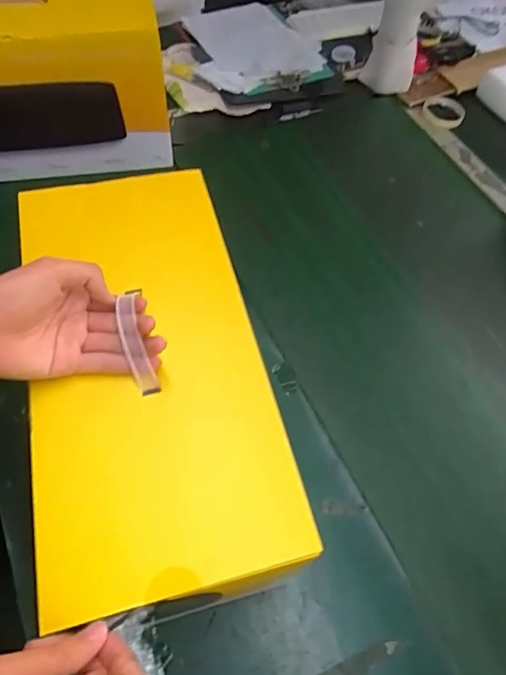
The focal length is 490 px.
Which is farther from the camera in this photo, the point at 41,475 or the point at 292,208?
the point at 292,208

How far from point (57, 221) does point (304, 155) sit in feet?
1.854

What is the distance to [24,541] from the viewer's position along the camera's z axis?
0.582 meters

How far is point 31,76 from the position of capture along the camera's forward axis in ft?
2.374

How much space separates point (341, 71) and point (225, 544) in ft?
3.532

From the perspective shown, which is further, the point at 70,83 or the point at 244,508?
the point at 70,83

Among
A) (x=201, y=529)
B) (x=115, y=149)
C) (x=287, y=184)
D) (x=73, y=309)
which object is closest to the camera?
(x=201, y=529)

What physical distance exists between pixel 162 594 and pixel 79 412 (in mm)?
150

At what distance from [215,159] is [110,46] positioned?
30.8 centimetres

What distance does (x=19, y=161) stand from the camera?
0.835m

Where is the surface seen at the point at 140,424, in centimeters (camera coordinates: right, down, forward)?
(-9.1, 7.0, 39.7)

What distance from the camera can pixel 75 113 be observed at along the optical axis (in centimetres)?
78.5

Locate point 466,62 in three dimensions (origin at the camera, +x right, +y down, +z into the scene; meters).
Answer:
(0.495, -0.635, 1.130)

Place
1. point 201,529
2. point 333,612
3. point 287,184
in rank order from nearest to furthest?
1. point 201,529
2. point 333,612
3. point 287,184

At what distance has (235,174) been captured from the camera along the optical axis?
100.5 cm

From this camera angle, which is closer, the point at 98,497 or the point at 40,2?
the point at 98,497

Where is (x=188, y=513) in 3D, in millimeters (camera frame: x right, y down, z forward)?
(-48, 130, 363)

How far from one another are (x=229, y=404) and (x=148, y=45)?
594 millimetres

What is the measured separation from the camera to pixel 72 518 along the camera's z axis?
353 mm

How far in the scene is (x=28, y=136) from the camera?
2.632 feet

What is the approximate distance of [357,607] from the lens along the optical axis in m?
0.553

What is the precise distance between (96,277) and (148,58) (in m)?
0.521

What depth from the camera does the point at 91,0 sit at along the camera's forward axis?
757mm
